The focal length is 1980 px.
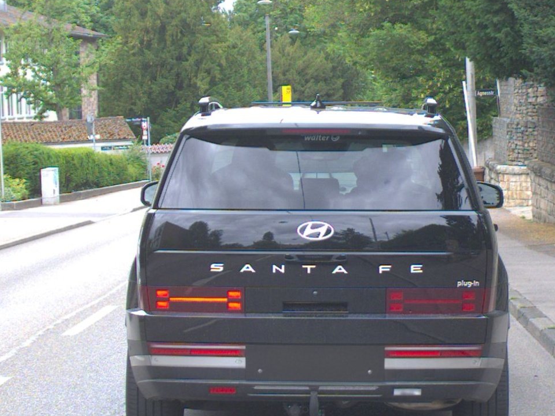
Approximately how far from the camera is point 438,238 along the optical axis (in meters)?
8.89

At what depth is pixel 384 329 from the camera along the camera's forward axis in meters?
8.80

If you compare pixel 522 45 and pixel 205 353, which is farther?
pixel 522 45

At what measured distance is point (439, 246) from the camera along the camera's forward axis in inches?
350

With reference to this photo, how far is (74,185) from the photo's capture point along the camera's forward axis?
58.1 meters

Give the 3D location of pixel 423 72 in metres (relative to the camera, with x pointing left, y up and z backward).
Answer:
(-4.43, 4.10, -59.93)

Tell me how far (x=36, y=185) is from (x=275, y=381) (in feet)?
155

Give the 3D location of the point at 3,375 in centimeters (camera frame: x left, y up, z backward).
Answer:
(182, -111, -1324)

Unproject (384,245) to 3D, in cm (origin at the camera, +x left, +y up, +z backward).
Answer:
(-48, -17, -881)

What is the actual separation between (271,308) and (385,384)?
0.65m

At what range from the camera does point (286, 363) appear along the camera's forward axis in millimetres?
8879

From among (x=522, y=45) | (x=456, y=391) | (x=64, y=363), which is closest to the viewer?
(x=456, y=391)

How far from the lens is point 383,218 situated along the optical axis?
29.0 feet

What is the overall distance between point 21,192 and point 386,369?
46.6m

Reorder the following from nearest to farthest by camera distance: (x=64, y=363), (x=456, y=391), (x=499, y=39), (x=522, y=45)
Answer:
1. (x=456, y=391)
2. (x=64, y=363)
3. (x=522, y=45)
4. (x=499, y=39)

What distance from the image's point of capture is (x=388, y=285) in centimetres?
885

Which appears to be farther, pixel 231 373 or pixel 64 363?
pixel 64 363

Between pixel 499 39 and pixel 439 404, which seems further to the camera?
pixel 499 39

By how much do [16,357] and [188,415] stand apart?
191 inches

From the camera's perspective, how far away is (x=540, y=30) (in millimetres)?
24945

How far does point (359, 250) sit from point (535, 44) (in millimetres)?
20043

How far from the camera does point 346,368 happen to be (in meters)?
8.93

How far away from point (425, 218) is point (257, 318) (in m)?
0.88
